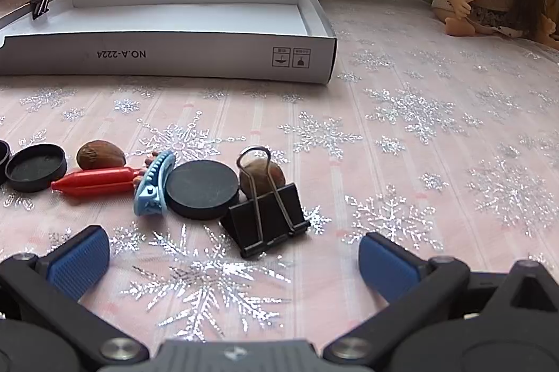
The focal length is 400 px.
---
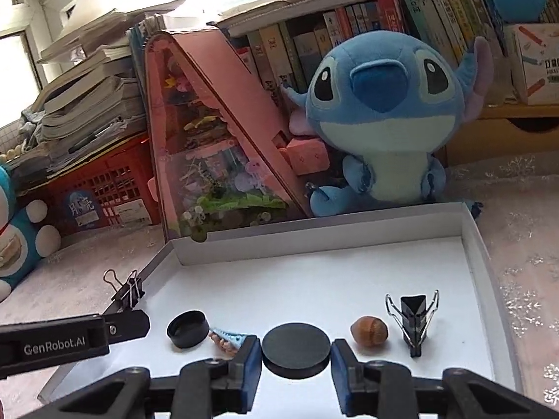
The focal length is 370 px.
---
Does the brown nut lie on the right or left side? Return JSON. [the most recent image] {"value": "right"}
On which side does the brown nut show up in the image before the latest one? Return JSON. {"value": "left"}
